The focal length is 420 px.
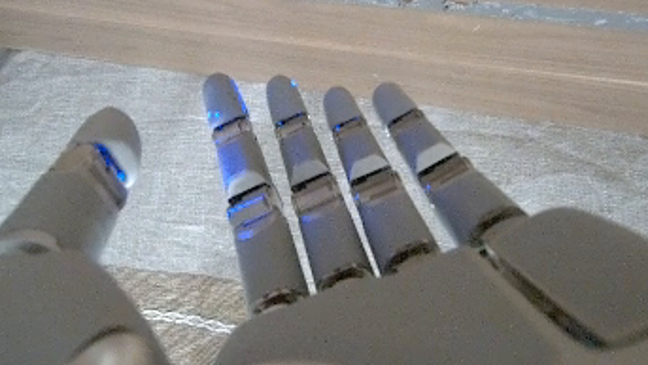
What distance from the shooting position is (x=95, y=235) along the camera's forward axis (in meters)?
0.09

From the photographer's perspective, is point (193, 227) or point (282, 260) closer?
point (282, 260)

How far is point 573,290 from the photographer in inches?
2.55

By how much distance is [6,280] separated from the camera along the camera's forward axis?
0.211 feet

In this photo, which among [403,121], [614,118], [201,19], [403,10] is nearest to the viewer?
[403,121]

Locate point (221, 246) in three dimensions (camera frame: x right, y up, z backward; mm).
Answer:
(-132, -75, -528)

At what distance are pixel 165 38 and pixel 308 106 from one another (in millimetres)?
189

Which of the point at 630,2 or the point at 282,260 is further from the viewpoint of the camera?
the point at 630,2

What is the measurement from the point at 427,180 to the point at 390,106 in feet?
0.13

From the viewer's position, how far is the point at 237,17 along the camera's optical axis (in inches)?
12.17

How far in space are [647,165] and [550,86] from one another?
0.653 ft

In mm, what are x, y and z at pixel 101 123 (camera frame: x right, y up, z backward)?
(-64, 16, -116)

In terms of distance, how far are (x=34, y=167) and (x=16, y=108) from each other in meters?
0.08

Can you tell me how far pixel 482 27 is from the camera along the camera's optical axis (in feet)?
0.87

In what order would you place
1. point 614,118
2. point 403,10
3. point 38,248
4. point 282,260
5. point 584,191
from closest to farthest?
point 38,248, point 282,260, point 403,10, point 614,118, point 584,191

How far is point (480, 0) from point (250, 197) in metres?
0.18

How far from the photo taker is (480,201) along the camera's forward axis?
10.9 centimetres

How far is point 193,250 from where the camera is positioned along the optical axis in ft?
1.74

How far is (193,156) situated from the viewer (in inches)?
21.00

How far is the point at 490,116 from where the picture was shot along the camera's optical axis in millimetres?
494

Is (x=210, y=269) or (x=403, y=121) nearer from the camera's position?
(x=403, y=121)

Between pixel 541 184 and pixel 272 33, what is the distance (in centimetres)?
33.4

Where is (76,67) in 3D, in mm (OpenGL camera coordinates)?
(-341, 145, -547)
